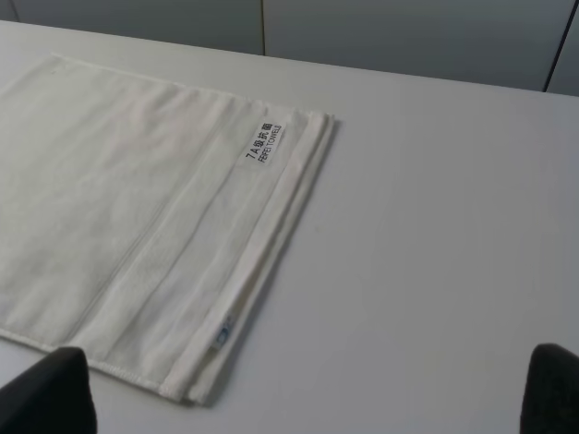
The estimated depth of the label near (264, 145) from the camera is 58 centimetres.
Of the spot at (320, 316) and the spot at (534, 221), the more remote from the camera is the spot at (534, 221).
Given the towel near (113, 200) and the spot at (563, 109), the farther one from the lens is the spot at (563, 109).
Between the spot at (220, 198) and the spot at (132, 383), the one closer to the camera is the spot at (132, 383).
The camera is separated from the spot at (152, 30) by 90 centimetres.
The camera's distance to the spot at (467, 173) comes out to 55 centimetres.
